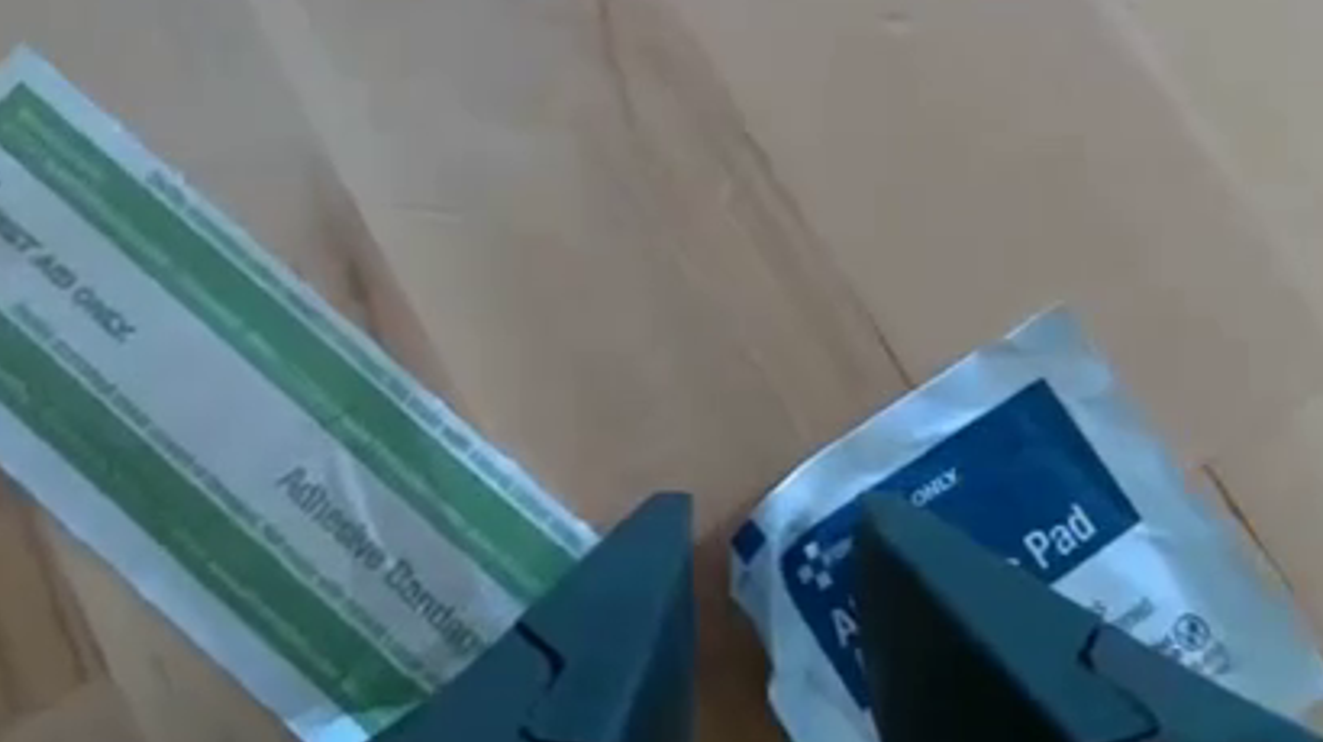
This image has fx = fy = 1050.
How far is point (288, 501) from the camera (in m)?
0.111
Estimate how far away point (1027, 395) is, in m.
0.119
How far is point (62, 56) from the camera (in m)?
0.118
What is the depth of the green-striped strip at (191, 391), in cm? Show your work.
Actual span ≈ 3.5 cm
Opposite edges: (69, 531), (295, 275)
Apparent span = sqrt((295 - 69)^2 + (531 - 275)^2) = 341 px
Distance = focal length * actual span / apparent span = 1050 * 3.5 / 341 = 10.8 cm
